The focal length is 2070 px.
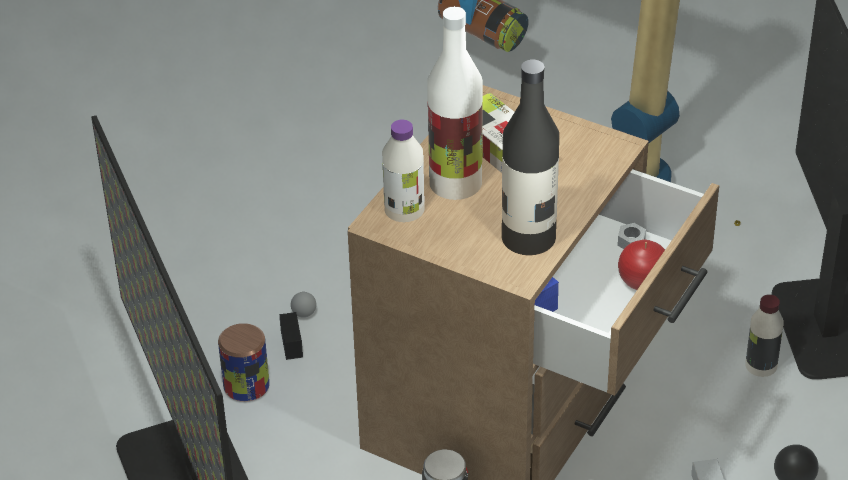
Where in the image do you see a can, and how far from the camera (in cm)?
[244, 362], 322.8 cm

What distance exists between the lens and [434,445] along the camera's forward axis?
311.3 cm

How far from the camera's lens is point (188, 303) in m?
3.459

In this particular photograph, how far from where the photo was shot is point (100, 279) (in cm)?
350.5

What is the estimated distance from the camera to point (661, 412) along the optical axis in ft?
10.702

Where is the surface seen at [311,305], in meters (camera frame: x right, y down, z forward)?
(-0.185, 0.108, 3.406)

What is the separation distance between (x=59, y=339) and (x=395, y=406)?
0.638 metres

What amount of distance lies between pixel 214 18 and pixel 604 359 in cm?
149.7

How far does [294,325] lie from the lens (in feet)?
11.022

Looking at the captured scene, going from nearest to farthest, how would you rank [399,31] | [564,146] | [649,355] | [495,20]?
[564,146], [649,355], [495,20], [399,31]

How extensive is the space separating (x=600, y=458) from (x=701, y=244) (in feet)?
1.317

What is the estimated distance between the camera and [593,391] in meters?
3.172

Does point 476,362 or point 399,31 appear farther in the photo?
point 399,31

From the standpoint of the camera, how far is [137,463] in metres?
3.190

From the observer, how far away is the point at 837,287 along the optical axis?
129.39 inches

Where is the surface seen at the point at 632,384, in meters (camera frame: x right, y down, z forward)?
(0.333, 0.231, 3.307)

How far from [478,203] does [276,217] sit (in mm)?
749

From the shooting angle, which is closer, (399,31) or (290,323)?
(290,323)
